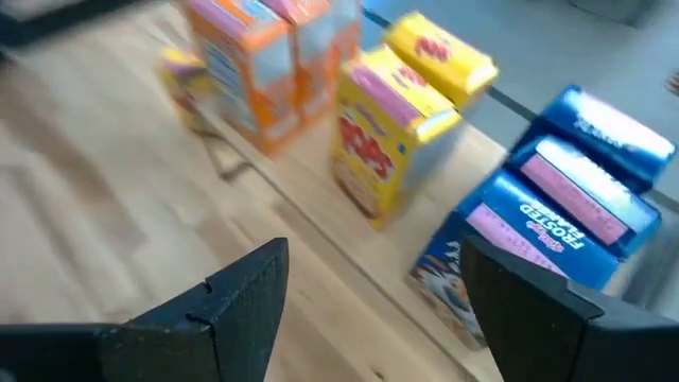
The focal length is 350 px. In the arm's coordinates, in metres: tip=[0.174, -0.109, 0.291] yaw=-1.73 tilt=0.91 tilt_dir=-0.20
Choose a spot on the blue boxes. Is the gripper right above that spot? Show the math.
Blue boxes: pixel (559, 220)
Where the gripper would land: (340, 356)
Offset right in the picture: about 0.100 m
Offset up in the picture: about 0.037 m
Picture right, in the arm's axes = (cos(yaw), sin(yaw)) = (cos(-1.73), sin(-1.73)) = (-0.159, -0.987)
Picture up, in the arm's axes = (-sin(yaw), cos(yaw)) = (0.987, -0.159)
Move = offset right * picture right + offset up * picture up = 0.100 * (-0.159, -0.987) + 0.037 * (0.987, -0.159) = (0.021, -0.105) m
Target = tip + move = (0.174, -0.109) + (0.021, -0.105) = (0.195, -0.214) m
Length of the move = sqrt(0.021^2 + (-0.105)^2) = 0.107 m
Lined up (within 0.02 m)? 0.107 >= 0.02, so no
